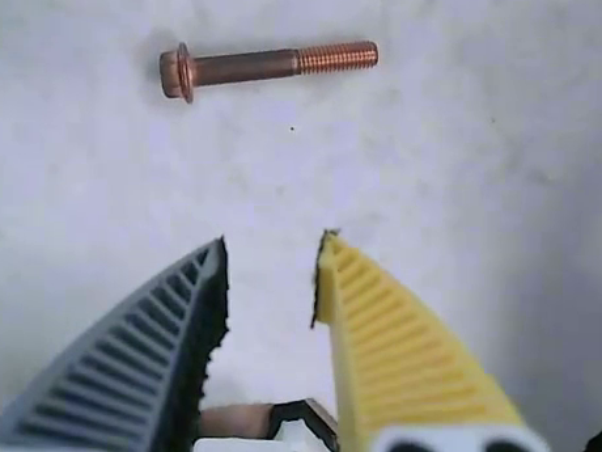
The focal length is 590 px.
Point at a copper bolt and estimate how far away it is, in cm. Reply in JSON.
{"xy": [265, 66], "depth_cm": 21.6}
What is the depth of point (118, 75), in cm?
22.9
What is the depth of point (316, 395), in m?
0.27
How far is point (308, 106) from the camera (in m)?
0.23
